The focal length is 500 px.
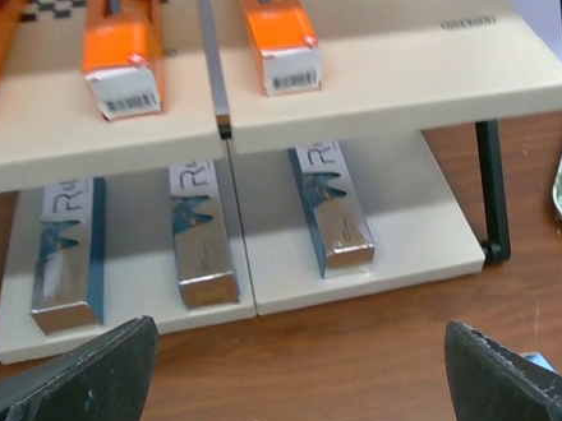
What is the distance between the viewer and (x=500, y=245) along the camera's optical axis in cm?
48.0

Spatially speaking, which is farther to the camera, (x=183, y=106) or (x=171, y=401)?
(x=171, y=401)

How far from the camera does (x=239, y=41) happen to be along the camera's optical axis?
36.1cm

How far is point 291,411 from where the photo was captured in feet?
1.365

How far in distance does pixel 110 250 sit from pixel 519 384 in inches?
18.36

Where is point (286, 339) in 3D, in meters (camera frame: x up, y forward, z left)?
(-0.121, 0.458, -0.005)

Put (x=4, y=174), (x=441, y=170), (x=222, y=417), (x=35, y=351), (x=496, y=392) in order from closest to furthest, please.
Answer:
(x=496, y=392), (x=4, y=174), (x=222, y=417), (x=35, y=351), (x=441, y=170)

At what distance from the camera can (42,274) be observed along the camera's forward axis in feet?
1.445

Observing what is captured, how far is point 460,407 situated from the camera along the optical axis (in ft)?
0.405

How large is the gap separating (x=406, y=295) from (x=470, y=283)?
0.223 feet

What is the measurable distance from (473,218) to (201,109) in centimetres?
35.1

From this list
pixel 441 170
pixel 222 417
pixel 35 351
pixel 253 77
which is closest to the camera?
pixel 253 77

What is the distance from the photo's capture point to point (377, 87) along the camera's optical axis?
320mm

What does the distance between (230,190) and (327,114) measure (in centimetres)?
25.8

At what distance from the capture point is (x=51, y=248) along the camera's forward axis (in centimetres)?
46.0

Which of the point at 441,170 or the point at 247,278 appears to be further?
the point at 441,170

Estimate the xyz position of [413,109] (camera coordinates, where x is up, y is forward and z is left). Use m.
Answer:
(0.063, 0.308, -0.082)

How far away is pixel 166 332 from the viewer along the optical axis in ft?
1.512

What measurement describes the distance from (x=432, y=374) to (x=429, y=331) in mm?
43

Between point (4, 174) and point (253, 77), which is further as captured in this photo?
point (253, 77)

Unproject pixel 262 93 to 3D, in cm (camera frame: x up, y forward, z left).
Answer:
(7.3, 32.0, 1.1)

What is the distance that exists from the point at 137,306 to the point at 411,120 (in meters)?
0.296

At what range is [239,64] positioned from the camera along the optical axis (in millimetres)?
343
